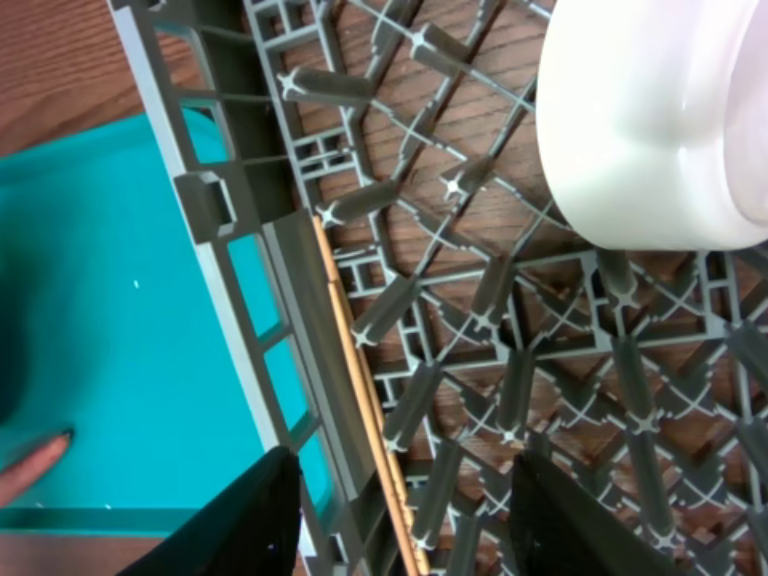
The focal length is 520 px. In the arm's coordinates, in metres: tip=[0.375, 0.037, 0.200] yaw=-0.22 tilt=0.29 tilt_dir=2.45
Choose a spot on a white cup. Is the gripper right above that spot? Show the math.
White cup: pixel (701, 93)
Where the gripper would land: (490, 270)
Gap right in the image ≈ 0.057 m
Gap up in the image ≈ 0.069 m
Image right, in the arm's axes = (cos(yaw), sin(yaw)) = (cos(-0.22), sin(-0.22)) = (0.976, -0.218)
Image up, in the arm's axes = (-sin(yaw), cos(yaw)) = (0.218, 0.976)
Move = gap right × image right + gap up × image up = 0.057 × (0.976, -0.218) + 0.069 × (0.218, 0.976) = (0.071, 0.055) m
Goal = tip + move = (0.375, 0.037) + (0.071, 0.055) = (0.446, 0.092) m
Distance to move = √(0.071² + 0.055²) = 0.090 m
Lined up (within 0.02 m)? 0.090 ≥ 0.02, so no
